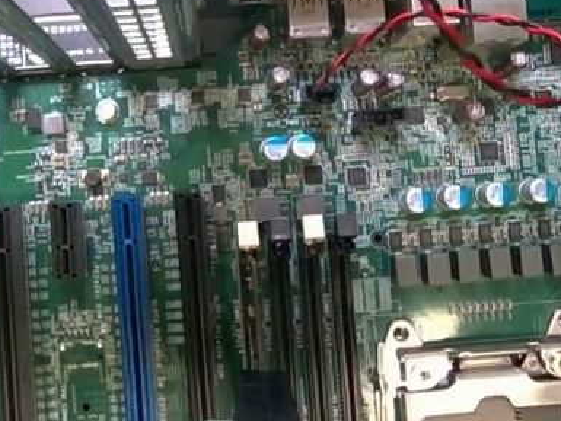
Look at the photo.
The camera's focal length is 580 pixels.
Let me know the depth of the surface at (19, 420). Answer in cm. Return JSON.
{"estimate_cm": 18.3}
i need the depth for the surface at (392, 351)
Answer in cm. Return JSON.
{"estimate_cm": 20.1}
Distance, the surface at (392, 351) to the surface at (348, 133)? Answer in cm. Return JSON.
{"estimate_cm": 7.5}
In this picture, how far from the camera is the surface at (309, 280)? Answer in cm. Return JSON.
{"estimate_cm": 19.2}
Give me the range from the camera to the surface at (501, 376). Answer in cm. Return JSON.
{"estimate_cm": 20.1}
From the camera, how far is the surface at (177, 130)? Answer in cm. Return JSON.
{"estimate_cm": 19.2}
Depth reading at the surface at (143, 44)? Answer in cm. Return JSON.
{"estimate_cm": 16.0}
